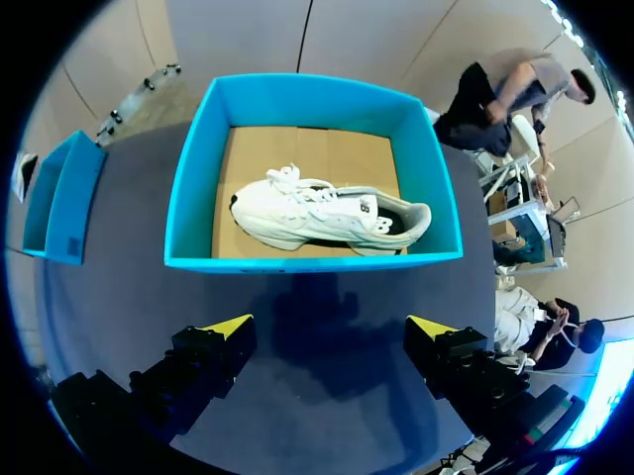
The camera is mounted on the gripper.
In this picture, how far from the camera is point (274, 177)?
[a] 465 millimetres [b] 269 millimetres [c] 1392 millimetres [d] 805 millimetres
[b] 269 millimetres
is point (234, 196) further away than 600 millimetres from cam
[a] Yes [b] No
[b] No
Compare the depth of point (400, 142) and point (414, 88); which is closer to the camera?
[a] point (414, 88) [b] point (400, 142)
[b] point (400, 142)
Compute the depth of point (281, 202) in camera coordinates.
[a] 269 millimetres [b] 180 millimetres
[a] 269 millimetres
